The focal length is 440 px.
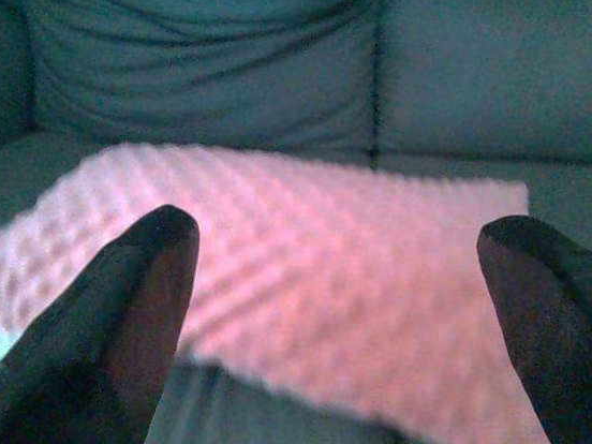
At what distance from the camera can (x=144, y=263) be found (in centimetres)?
7.2

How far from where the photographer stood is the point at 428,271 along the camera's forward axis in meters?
0.25

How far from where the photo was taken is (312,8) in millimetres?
539

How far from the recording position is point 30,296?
0.29 meters

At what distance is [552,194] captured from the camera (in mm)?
503

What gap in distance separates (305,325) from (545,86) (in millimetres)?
477

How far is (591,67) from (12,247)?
638mm

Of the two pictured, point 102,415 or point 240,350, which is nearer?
point 102,415

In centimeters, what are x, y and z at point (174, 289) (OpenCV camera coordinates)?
(-2.3, 1.3, 8.3)

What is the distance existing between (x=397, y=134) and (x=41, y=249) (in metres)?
0.45

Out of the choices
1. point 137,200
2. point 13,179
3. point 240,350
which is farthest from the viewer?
point 13,179

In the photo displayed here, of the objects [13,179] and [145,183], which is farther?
[13,179]

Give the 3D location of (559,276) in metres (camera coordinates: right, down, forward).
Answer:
(0.044, 0.009, 0.072)

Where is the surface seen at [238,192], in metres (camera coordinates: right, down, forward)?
(-0.040, -0.021, 0.303)

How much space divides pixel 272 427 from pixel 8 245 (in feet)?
0.72

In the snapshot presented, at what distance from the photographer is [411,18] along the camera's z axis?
0.56 m

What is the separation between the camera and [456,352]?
0.23m

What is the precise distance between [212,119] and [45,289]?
0.34 m

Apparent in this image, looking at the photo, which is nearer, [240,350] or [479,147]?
[240,350]

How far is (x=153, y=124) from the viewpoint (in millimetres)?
567

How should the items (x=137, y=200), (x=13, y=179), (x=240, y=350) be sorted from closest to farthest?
(x=240, y=350) → (x=137, y=200) → (x=13, y=179)

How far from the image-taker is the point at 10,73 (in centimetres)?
59.2

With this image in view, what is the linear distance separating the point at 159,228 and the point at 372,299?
0.18m
